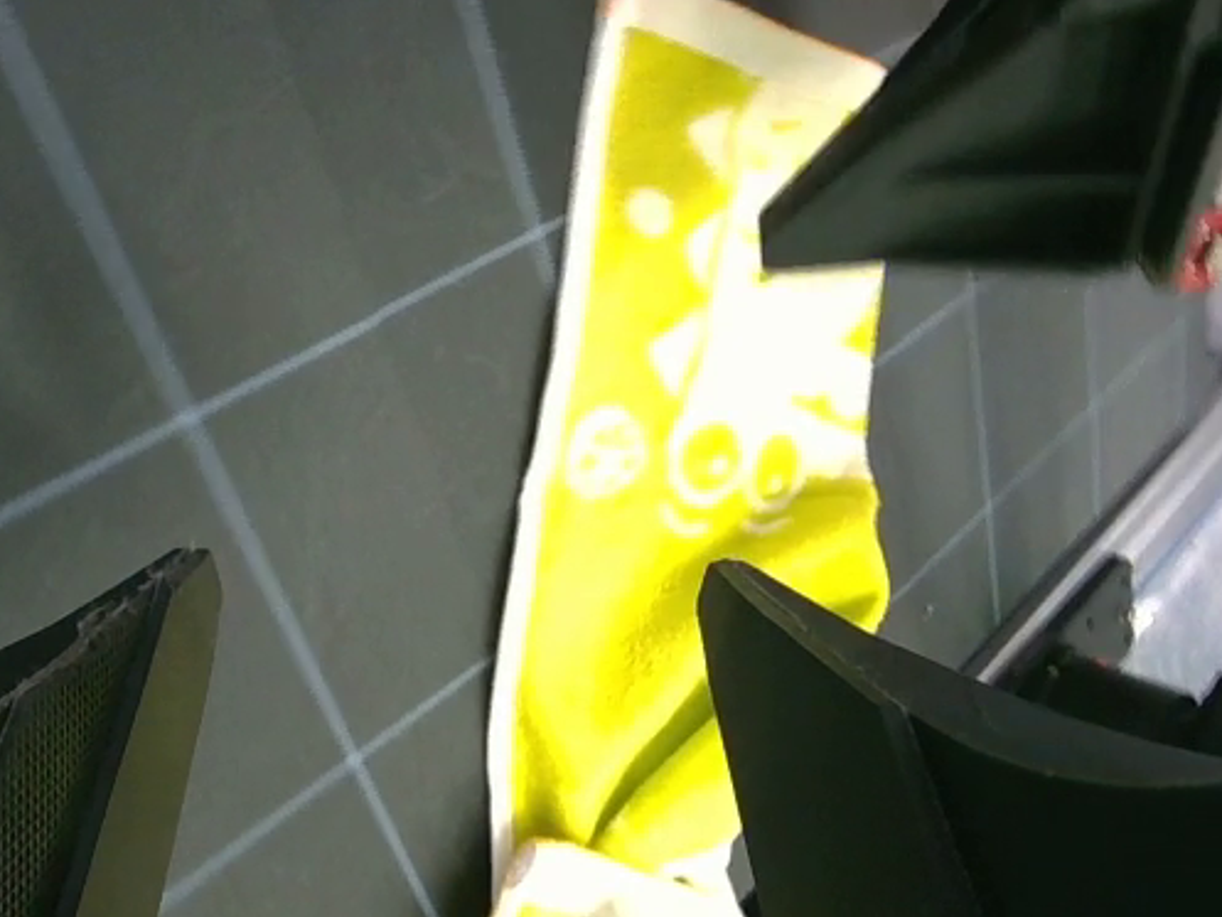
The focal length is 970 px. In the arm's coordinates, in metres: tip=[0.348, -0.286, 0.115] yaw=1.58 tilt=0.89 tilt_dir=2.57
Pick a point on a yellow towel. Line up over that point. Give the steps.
Yellow towel: pixel (709, 377)
Spot straight below the gripper: (224, 474)
Error right in the picture ≈ 0.159 m
Error up in the picture ≈ 0.016 m
Picture right, in the arm's axes = (cos(yaw), sin(yaw)) = (cos(1.58), sin(1.58)) = (-0.009, 1.000)
Picture up, in the arm's axes = (-sin(yaw), cos(yaw)) = (-1.000, -0.009)
Move = error right · picture right + error up · picture up = 0.159 · (-0.009, 1.000) + 0.016 · (-1.000, -0.009) = (-0.017, 0.159) m
Goal = tip + move = (0.348, -0.286) + (-0.017, 0.159) = (0.331, -0.127) m
Distance to move = √((-0.017)² + 0.159²) = 0.160 m
Already lined up (within 0.02 m)? 0.160 ≥ 0.02, so no
